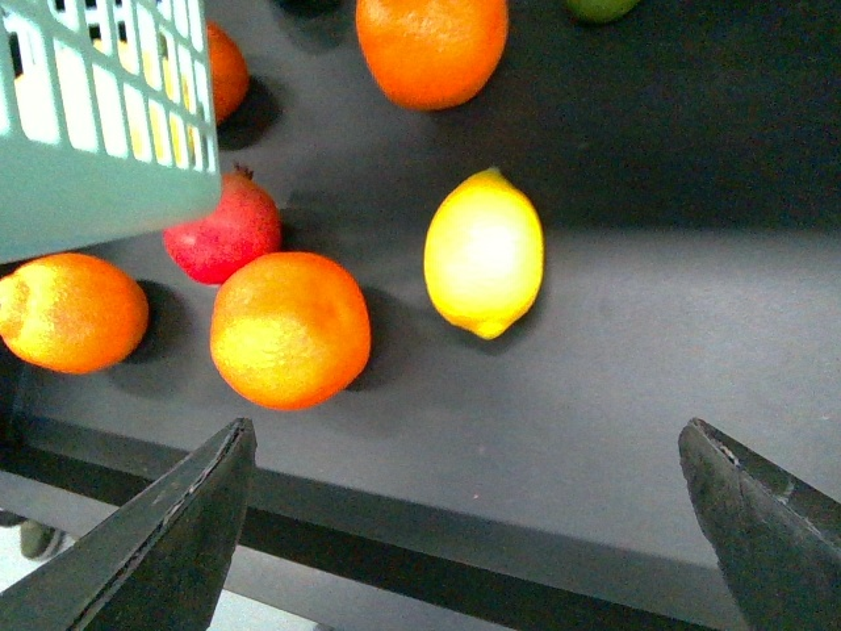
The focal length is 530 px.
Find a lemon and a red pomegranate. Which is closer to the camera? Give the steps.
Lemon: at (482, 254), depth ≈ 27.0 cm
Red pomegranate: at (222, 234), depth ≈ 33.0 cm
Comparison: 27.0 < 33.0
Closer to the camera: lemon
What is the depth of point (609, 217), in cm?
30.7
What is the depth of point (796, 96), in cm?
28.3
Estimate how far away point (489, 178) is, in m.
0.290
